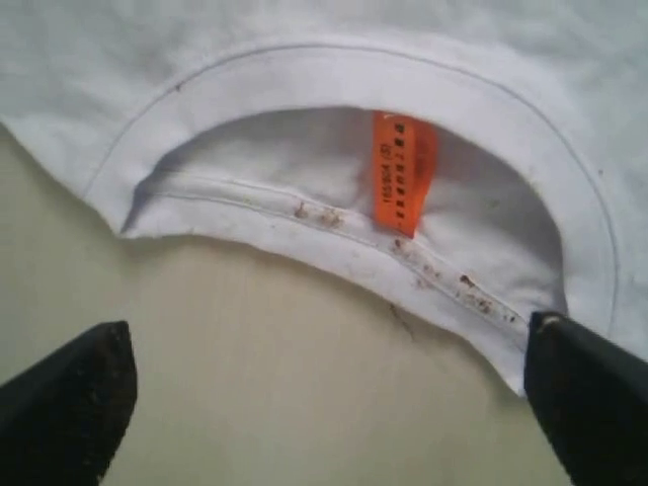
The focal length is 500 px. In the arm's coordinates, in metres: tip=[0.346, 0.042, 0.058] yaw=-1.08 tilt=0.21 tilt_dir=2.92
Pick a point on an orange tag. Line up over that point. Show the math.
Orange tag: at (404, 172)
Going straight down, the gripper lands at: (355, 204)
Error right in the image ≈ 0.016 m
Error up in the image ≈ 0.020 m
Image right, in the arm's axes = (cos(yaw), sin(yaw)) = (cos(-1.08), sin(-1.08)) = (0.471, -0.882)
Image up, in the arm's axes = (-sin(yaw), cos(yaw)) = (0.882, 0.471)
Move = error right × image right + error up × image up = 0.016 × (0.471, -0.882) + 0.020 × (0.882, 0.471) = (0.025, -0.005) m
New position = tip + move = (0.346, 0.042) + (0.025, -0.005) = (0.371, 0.037) m
Distance to move = √(0.025² + (-0.005)²) = 0.025 m
Lined up before moving (within 0.02 m)? 0.025 ≥ 0.02, so no
